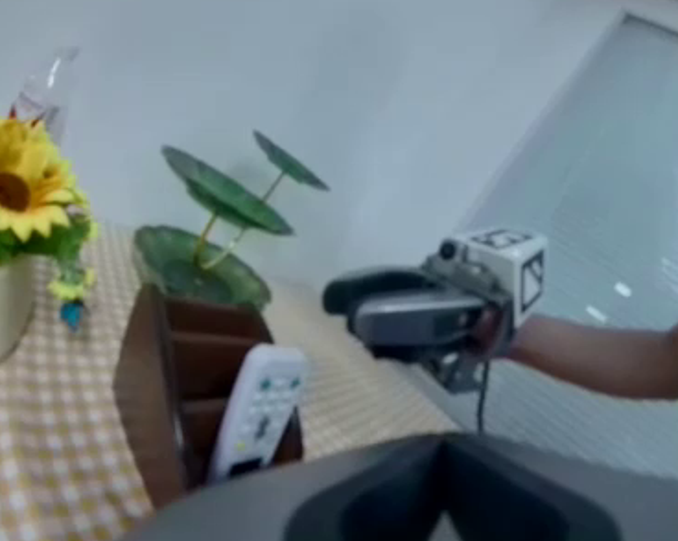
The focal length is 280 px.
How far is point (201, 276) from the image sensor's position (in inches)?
20.12

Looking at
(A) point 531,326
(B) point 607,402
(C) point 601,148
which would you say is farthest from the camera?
(C) point 601,148

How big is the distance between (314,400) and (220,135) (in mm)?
522

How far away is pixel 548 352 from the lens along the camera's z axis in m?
0.22

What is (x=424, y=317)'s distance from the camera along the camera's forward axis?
0.564 feet

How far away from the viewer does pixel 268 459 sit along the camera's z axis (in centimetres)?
20.9

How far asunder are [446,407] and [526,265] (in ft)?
1.77

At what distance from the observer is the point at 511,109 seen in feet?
2.17

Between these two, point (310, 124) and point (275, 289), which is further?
point (275, 289)

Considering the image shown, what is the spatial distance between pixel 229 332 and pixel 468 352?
0.22 m

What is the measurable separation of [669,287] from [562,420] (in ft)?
1.36

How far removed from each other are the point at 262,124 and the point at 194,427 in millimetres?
579

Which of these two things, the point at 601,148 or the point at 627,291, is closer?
the point at 627,291

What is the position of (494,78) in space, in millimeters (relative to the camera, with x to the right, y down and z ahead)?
(443, -641, 705)

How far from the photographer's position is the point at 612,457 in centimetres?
32.6

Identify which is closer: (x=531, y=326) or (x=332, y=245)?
(x=531, y=326)

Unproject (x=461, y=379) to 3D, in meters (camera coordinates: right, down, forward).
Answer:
(0.108, 0.102, 0.224)

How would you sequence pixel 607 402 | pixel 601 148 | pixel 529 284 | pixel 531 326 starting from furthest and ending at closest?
pixel 601 148, pixel 607 402, pixel 531 326, pixel 529 284

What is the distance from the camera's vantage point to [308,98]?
0.60 meters

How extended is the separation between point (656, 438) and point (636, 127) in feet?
2.78

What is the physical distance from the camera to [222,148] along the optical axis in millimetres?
569

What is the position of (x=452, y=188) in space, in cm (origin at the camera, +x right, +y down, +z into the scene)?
(30.0, -23.5, 71.2)

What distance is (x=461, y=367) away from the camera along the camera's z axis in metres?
0.22
